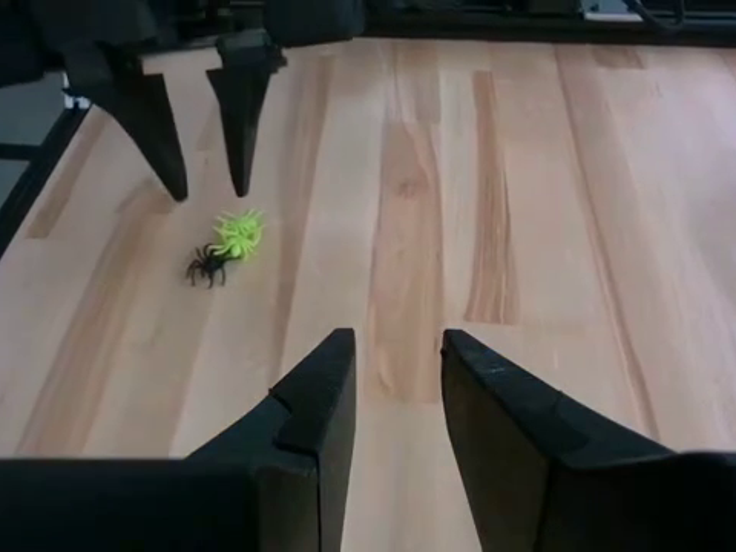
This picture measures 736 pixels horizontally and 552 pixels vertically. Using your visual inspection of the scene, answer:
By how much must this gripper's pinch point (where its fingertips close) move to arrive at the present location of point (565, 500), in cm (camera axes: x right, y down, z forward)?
(1.4, 0.8, -5.1)

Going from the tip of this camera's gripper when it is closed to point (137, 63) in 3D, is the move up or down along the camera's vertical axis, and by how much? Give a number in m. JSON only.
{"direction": "up", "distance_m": 0.127}

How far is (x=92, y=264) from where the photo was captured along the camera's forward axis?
301mm

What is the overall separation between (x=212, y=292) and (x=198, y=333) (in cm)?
2.7

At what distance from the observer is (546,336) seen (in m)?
0.273

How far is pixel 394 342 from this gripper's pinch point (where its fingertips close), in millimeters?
163

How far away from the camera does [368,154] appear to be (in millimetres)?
355

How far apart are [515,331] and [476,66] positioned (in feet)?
0.815

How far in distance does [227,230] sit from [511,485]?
271 mm

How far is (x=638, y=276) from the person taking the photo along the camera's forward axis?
29.5 centimetres

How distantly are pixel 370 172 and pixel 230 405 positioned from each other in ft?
0.590

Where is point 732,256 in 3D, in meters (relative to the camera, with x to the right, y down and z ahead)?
(0.221, -0.012, 0.303)

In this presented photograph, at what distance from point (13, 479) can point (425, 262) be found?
0.902ft

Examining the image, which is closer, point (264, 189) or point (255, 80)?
point (255, 80)

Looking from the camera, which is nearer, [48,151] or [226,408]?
[226,408]

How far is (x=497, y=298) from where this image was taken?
287 mm

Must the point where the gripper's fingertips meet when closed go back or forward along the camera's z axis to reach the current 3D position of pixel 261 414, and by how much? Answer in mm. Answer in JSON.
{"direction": "back", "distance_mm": 41}

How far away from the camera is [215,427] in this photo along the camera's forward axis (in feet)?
0.805

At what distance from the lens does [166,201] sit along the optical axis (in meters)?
0.329

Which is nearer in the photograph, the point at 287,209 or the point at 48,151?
the point at 287,209

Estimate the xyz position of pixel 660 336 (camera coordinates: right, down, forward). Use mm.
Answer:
(160, 33, 273)

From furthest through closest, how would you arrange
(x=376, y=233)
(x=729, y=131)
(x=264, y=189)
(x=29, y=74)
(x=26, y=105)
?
(x=26, y=105) > (x=729, y=131) > (x=264, y=189) > (x=376, y=233) > (x=29, y=74)

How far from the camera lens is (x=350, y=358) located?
0.090m

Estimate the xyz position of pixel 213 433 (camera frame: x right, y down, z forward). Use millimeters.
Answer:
(-76, 77, 243)

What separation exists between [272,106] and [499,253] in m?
0.211

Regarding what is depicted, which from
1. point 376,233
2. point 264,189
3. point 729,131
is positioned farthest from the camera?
point 729,131

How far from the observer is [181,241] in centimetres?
31.1
